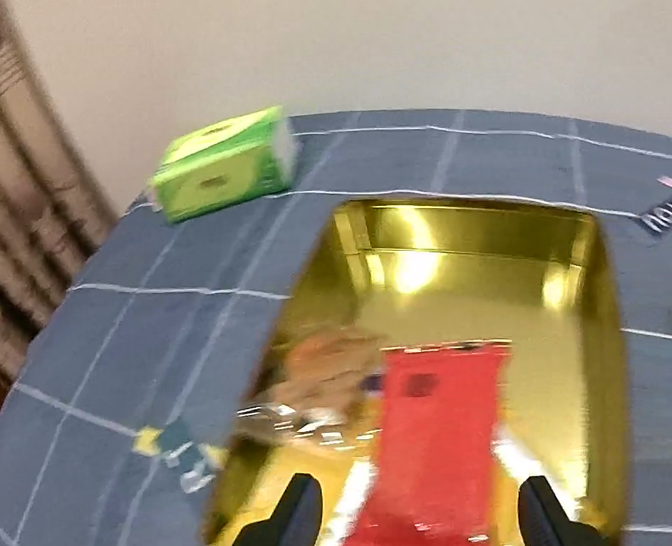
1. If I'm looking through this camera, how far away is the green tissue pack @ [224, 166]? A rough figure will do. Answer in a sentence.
It's about 40 cm away.
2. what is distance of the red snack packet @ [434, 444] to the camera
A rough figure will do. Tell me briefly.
Looks like 16 cm.
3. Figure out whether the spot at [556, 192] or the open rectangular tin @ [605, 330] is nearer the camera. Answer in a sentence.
The open rectangular tin @ [605, 330] is the nearer one.
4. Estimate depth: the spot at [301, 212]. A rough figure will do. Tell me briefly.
39 cm, roughly.
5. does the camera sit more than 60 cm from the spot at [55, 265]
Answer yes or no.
Yes.
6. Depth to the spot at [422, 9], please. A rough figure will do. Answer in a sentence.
The camera is 41 cm from the spot at [422, 9].
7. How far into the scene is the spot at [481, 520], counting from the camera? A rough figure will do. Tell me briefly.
13 cm from the camera.
